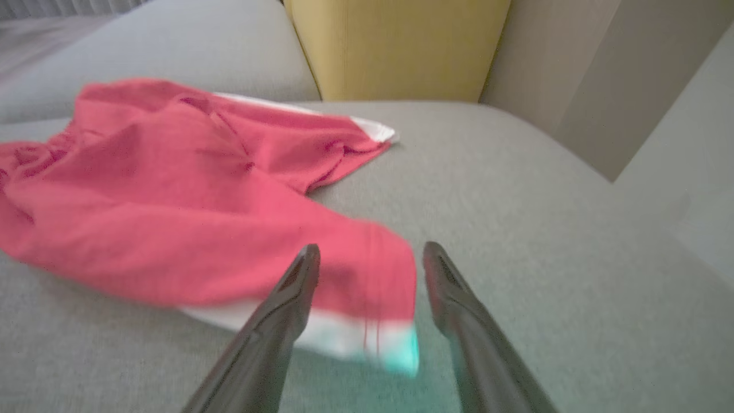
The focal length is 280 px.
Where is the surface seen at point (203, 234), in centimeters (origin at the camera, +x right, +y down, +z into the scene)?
(-8.3, 0.3, 14.2)

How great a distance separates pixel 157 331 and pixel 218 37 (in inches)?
29.60

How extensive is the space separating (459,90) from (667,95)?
0.351 meters

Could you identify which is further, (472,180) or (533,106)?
(533,106)

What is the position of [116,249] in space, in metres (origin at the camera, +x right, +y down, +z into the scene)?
(-0.123, 0.010, 0.135)

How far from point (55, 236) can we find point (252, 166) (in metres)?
0.114

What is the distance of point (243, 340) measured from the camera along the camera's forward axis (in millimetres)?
70

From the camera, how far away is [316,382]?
138mm

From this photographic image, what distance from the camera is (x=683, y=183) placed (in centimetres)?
48.3

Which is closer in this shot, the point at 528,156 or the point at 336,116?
the point at 336,116

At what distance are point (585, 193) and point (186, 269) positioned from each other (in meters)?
0.339

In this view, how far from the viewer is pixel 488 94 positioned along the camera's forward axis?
1.834 ft

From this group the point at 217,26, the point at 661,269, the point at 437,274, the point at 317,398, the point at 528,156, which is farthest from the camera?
the point at 217,26

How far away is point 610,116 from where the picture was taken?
45.3cm

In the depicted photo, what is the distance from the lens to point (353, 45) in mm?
445

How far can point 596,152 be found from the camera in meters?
0.506

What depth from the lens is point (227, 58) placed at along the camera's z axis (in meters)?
0.548
